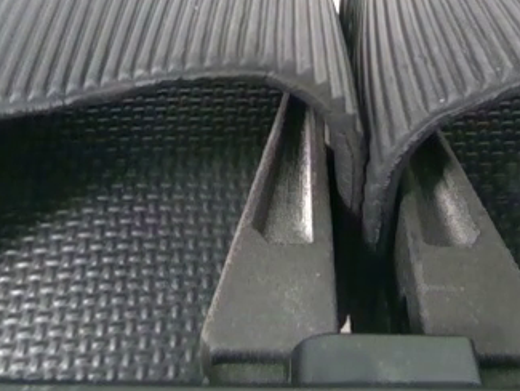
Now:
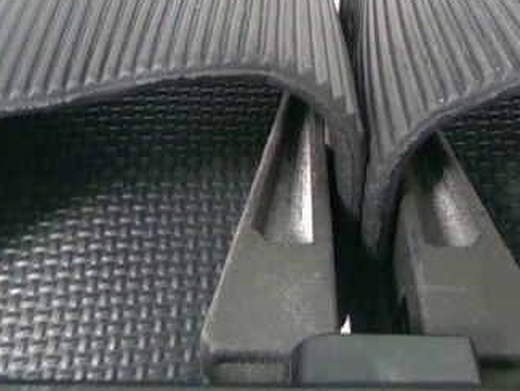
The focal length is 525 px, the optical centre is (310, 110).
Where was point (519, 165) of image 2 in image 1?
moved
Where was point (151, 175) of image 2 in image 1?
moved
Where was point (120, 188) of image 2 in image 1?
moved
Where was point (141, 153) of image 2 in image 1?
moved
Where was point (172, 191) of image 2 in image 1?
moved
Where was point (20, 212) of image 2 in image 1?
on the gripper
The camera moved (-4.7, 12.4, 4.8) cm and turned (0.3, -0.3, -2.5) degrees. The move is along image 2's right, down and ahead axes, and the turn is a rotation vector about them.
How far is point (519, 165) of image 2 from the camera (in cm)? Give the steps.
Same point in image 1: it moved, so can't triangulate
Depth ~ 11.7 cm
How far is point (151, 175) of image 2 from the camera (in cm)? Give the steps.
Same point in image 1: it moved, so can't triangulate
Depth ~ 11.7 cm
